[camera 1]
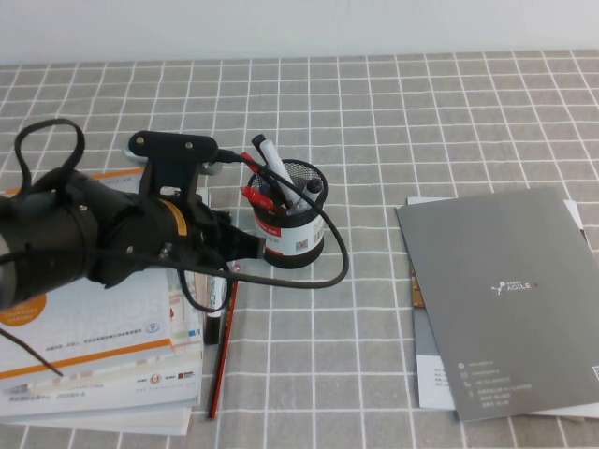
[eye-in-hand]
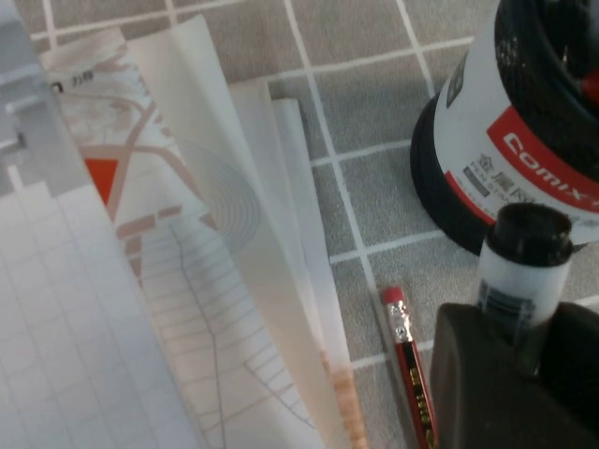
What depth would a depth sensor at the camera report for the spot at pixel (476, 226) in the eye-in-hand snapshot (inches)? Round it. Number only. 8
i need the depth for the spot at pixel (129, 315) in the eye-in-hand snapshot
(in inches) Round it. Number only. 6
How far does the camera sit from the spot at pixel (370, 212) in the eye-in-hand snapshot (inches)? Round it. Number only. 9
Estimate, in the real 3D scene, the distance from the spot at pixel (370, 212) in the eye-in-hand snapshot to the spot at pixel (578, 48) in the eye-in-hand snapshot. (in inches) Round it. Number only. 4
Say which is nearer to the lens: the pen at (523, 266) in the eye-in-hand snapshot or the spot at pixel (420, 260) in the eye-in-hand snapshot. pen at (523, 266) in the eye-in-hand snapshot
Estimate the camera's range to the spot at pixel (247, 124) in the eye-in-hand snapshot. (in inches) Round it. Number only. 8
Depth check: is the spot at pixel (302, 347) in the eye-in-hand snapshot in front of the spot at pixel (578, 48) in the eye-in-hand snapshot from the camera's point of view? No.
